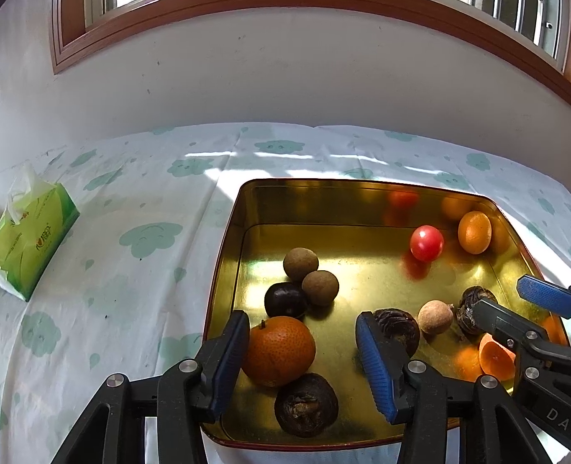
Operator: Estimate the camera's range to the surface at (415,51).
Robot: 37.6 centimeters
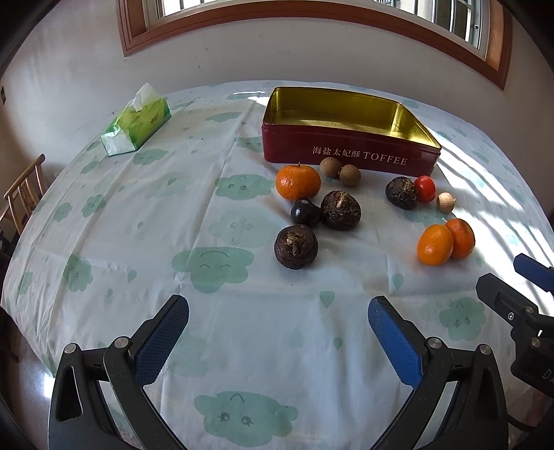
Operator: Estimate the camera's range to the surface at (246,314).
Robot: 14.6 centimeters
